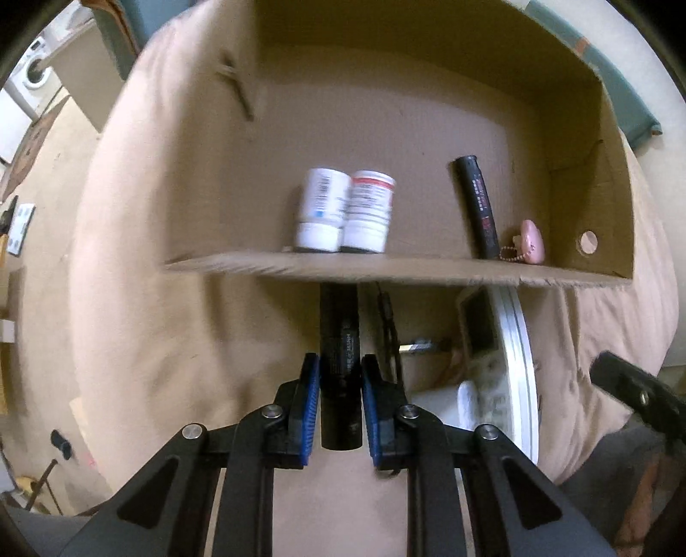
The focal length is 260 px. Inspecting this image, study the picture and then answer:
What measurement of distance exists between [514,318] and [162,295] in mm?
214

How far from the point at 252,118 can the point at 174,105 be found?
12.1 cm

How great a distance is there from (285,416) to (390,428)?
3.5 centimetres

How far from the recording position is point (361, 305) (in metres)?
0.16

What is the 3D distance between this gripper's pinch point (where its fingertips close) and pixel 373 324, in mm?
38

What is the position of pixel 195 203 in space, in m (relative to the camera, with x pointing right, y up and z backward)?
(-0.097, 0.059, -0.152)

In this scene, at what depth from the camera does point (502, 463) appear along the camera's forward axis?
51mm

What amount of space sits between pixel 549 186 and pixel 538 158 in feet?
0.10

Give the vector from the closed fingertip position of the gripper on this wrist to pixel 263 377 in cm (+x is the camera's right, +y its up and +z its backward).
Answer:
(-4.4, -1.6, -1.4)

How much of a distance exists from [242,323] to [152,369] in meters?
0.07

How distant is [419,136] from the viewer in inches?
6.42

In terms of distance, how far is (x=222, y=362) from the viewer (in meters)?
0.14

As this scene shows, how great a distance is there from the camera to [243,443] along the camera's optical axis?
0.211 feet

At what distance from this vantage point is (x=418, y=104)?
6.25 inches

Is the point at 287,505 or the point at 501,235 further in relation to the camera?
the point at 501,235

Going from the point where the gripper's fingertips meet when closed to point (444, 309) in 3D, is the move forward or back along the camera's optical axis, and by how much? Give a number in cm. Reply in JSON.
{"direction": "forward", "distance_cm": 3.6}

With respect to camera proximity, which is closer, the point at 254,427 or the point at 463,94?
the point at 254,427

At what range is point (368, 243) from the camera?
5.73 inches

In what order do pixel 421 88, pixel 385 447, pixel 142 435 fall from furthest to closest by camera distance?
pixel 421 88, pixel 142 435, pixel 385 447

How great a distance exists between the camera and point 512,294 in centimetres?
13.0

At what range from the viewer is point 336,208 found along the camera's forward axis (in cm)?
13.8

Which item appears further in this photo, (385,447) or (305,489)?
(305,489)

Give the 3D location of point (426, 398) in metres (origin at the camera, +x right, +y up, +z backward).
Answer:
(0.053, -0.066, -0.146)

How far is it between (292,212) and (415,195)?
84mm

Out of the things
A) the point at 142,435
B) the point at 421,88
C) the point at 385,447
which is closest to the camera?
the point at 385,447

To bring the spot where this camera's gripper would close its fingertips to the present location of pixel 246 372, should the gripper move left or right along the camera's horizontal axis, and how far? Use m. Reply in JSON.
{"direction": "left", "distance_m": 0.054}

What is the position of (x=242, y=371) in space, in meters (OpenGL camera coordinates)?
(-0.057, -0.047, -0.143)
